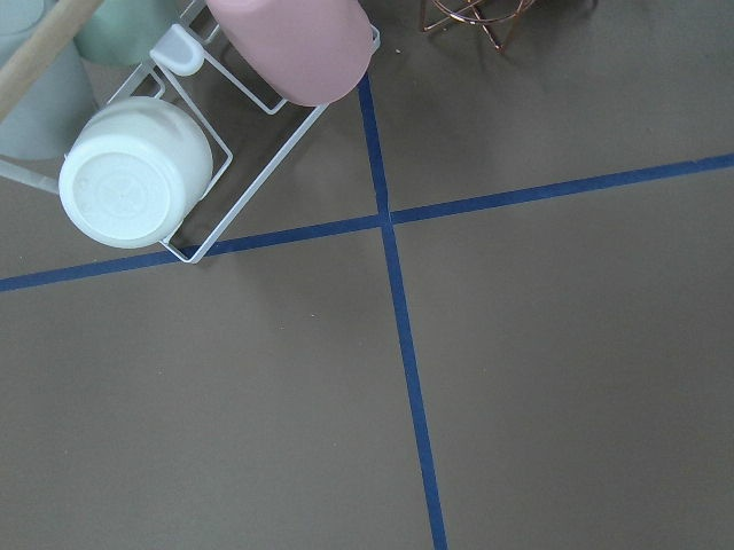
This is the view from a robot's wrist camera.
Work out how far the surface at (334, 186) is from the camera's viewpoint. 0.42 meters
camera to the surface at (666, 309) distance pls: 0.40 meters
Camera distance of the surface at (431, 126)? 0.42 meters
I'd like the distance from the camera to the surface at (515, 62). 0.41 meters
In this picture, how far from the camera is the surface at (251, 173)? 0.43 meters
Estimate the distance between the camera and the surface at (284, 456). 0.42 meters
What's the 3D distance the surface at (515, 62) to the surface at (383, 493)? 0.35 meters
